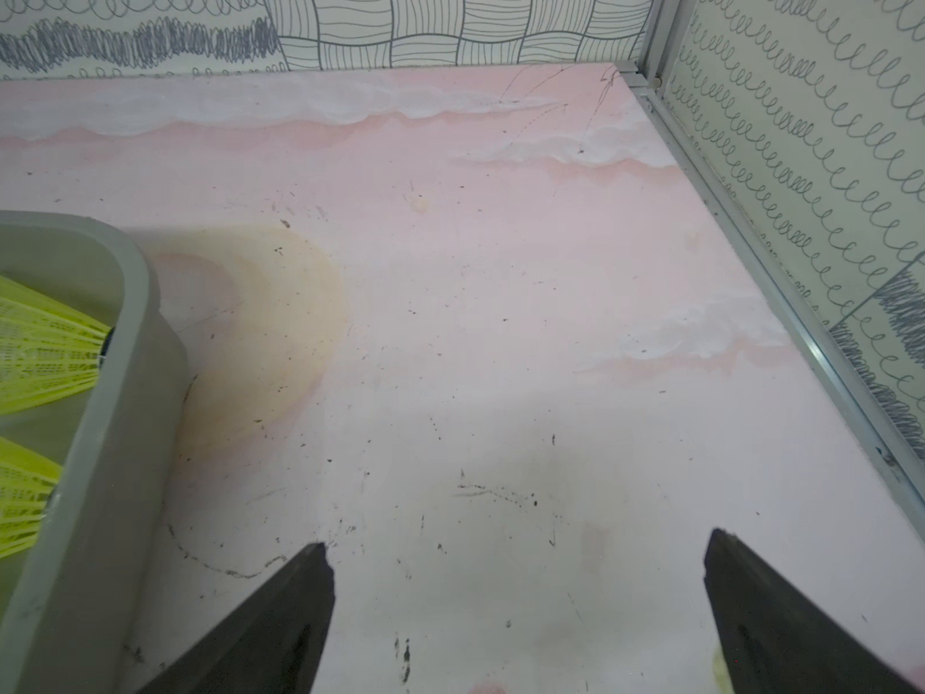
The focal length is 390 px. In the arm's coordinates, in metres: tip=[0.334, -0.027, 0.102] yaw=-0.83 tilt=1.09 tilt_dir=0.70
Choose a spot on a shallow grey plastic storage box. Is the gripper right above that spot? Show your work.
Shallow grey plastic storage box: pixel (68, 586)
Where the gripper would land: (501, 593)
Error right in the picture ≈ -0.126 m
Error up in the picture ≈ -0.005 m
Picture right, in the arm's axes = (cos(yaw), sin(yaw)) = (cos(-0.83), sin(-0.83)) = (0.675, -0.738)
Picture up, in the arm's axes = (-sin(yaw), cos(yaw)) = (0.738, 0.675)
Move = error right × picture right + error up × picture up = -0.126 × (0.675, -0.738) + (-0.005) × (0.738, 0.675) = (-0.089, 0.090) m
New position = tip + move = (0.334, -0.027) + (-0.089, 0.090) = (0.245, 0.063) m
Length of the move = √((-0.089)² + 0.090²) = 0.127 m
Lined up (within 0.02 m)? 0.127 ≥ 0.02, so no
